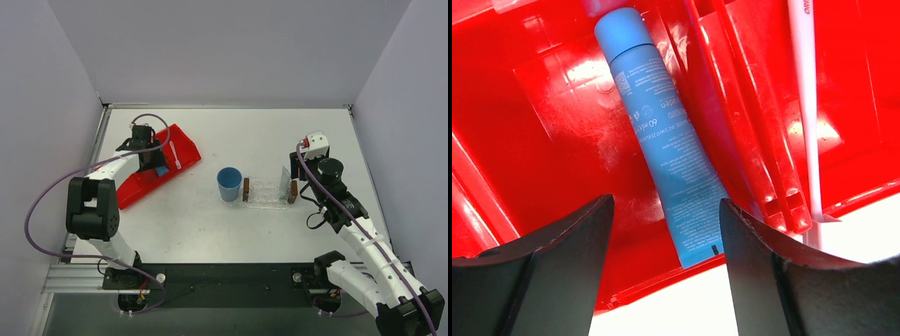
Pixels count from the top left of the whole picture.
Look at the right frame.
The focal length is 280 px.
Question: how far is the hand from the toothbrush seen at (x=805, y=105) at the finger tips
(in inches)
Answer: Looks like 3.9 in.

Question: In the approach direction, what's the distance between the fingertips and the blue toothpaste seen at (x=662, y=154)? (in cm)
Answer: Around 2.4 cm forward.

